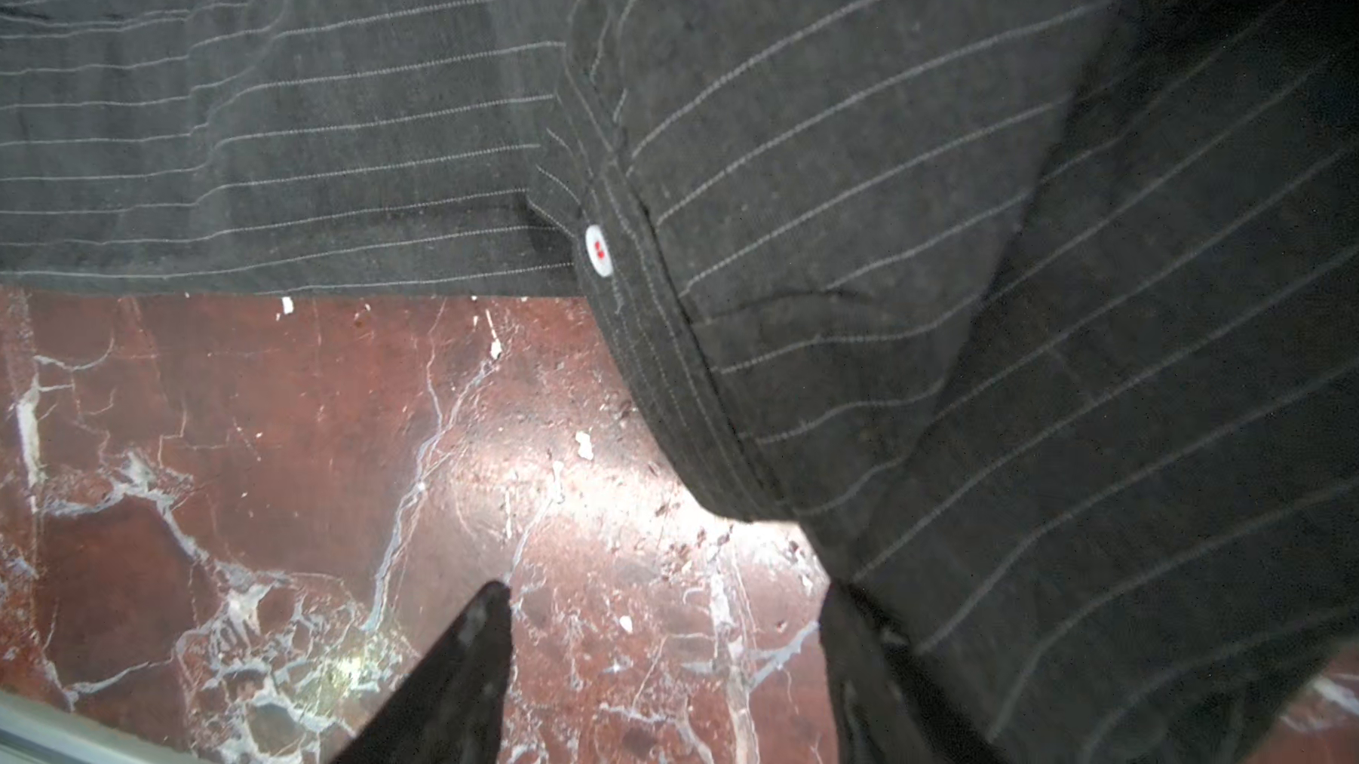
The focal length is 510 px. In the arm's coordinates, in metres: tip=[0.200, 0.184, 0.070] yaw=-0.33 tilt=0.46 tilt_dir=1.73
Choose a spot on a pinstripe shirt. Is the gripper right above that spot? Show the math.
Pinstripe shirt: at (962, 133)
Where the gripper would land: (701, 478)
Error right in the picture ≈ 0.048 m
Error up in the picture ≈ 0.077 m
Picture right, in the arm's axes = (cos(yaw), sin(yaw)) = (cos(-0.33), sin(-0.33)) = (0.946, -0.324)
Picture up, in the arm's axes = (-sin(yaw), cos(yaw)) = (0.324, 0.946)
Move = error right · picture right + error up · picture up = 0.048 · (0.946, -0.324) + 0.077 · (0.324, 0.946) = (0.070, 0.057) m
Goal = tip + move = (0.200, 0.184) + (0.070, 0.057) = (0.270, 0.241) m
Length of the move = √(0.070² + 0.057²) = 0.090 m
Lined up (within 0.02 m)? 0.090 ≥ 0.02, so no
